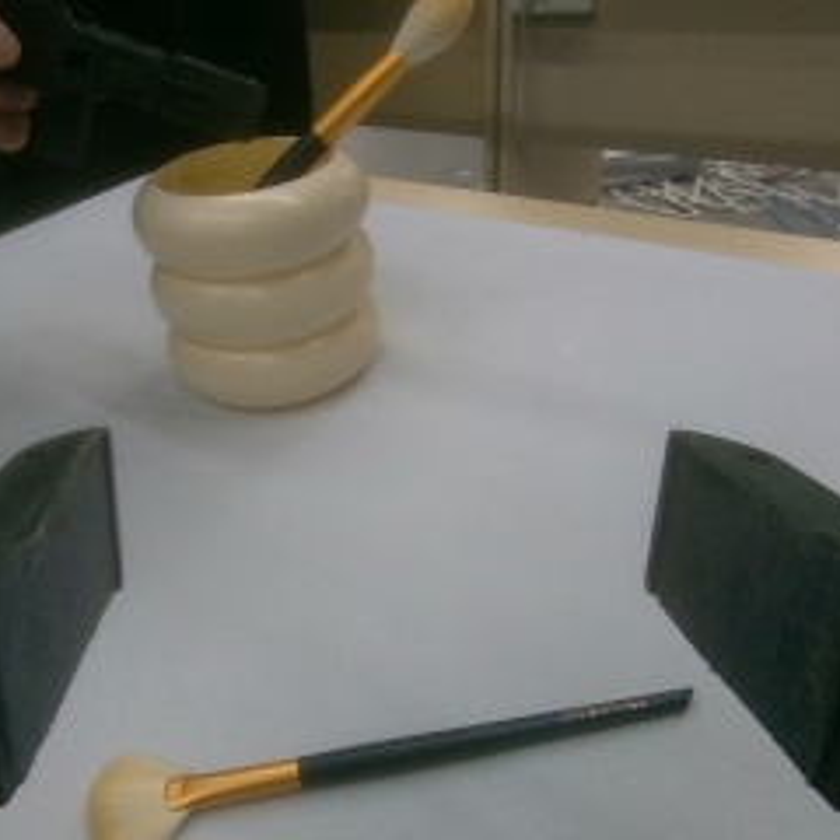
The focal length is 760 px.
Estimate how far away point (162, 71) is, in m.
0.286
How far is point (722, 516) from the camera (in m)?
0.084
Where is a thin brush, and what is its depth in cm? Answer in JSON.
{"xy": [148, 796], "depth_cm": 19.6}
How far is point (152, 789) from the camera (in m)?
0.198
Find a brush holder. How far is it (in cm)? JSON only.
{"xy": [260, 253], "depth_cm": 29.8}
